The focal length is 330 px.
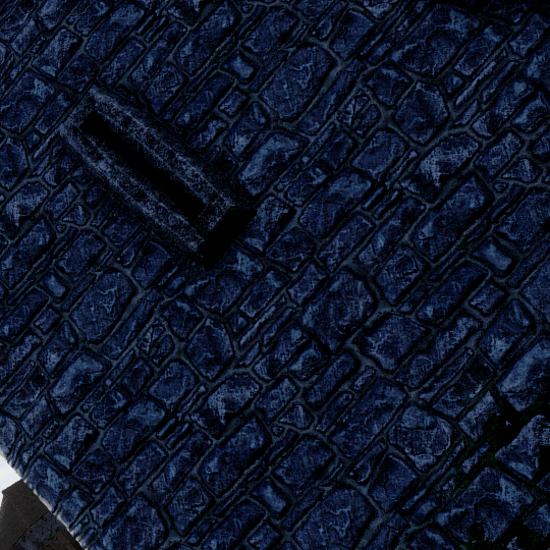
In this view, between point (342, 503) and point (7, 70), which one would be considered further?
point (7, 70)

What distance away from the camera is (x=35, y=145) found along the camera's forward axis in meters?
4.20

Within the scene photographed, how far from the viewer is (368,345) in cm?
351

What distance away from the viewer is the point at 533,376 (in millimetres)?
3286

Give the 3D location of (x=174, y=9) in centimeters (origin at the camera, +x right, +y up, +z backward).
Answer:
(-124, 328, -404)

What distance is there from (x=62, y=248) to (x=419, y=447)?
15.5 feet

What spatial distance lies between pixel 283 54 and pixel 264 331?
3.22 meters

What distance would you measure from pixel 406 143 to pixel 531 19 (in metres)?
1.79

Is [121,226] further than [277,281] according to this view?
Yes

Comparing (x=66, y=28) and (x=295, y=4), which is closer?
(x=295, y=4)

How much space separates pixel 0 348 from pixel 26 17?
14.3 ft

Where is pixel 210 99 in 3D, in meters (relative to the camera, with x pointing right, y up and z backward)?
(-0.77, 2.10, -3.91)

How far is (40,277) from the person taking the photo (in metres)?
4.09

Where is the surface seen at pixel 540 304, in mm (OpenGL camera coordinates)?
(2688, -296, -3315)

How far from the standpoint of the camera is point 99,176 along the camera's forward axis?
3.89 metres

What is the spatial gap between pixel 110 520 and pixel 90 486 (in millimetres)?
461

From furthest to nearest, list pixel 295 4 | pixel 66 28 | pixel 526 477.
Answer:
pixel 66 28 → pixel 295 4 → pixel 526 477

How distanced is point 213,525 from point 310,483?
121 cm

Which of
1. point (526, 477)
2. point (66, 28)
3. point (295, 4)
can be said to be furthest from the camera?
point (66, 28)

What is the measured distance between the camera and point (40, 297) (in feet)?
13.4

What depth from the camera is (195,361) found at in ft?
12.3

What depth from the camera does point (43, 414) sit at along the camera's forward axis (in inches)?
157

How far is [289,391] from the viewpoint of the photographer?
360 cm
